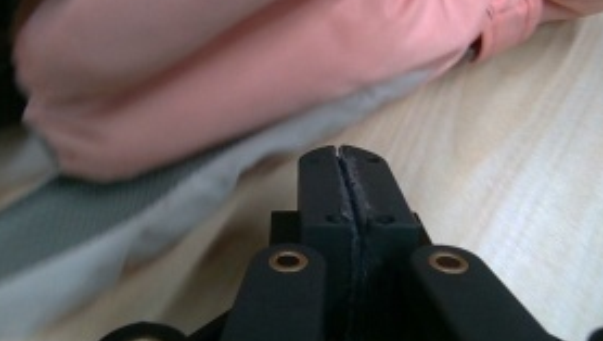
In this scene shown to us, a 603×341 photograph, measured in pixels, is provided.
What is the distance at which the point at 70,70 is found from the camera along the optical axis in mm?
82

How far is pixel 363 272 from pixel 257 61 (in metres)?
0.051

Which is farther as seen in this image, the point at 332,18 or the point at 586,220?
the point at 586,220

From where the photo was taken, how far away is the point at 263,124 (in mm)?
100

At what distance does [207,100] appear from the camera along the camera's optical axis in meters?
0.098

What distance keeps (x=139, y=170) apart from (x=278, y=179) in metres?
0.036

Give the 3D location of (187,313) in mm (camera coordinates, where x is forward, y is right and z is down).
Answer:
(115, -28, 35)

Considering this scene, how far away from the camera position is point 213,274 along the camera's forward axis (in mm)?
119

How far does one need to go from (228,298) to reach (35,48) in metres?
0.071

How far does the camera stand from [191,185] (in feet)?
0.325

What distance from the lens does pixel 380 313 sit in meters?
0.078

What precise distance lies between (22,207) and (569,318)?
0.131m

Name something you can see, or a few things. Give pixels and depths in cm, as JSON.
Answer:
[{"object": "gloves", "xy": [272, 35], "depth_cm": 10.3}]

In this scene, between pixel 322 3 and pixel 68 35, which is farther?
pixel 322 3

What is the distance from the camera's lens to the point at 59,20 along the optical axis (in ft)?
0.255

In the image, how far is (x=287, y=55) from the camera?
105 millimetres

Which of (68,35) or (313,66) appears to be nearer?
(68,35)

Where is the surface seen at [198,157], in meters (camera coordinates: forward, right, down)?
(0.103, -0.023, -0.003)
